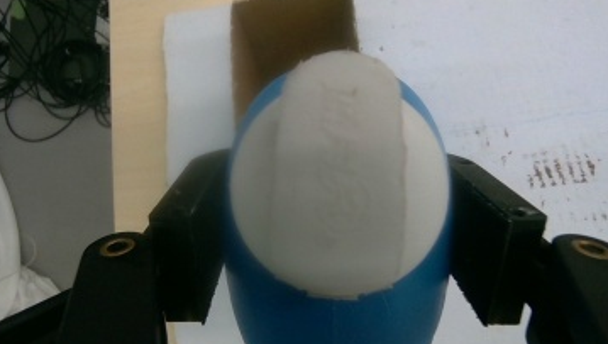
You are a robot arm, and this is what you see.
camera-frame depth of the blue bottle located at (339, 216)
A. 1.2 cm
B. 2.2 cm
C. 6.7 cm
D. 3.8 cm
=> C
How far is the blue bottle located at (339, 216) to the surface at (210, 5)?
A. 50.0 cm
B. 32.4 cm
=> A
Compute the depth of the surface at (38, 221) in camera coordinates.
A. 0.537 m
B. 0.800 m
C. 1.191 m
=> C
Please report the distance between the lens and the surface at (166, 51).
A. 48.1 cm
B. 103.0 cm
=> A
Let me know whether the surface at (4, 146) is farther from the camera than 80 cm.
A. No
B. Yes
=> B
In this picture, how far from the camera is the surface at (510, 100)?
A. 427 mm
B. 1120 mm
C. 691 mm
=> A
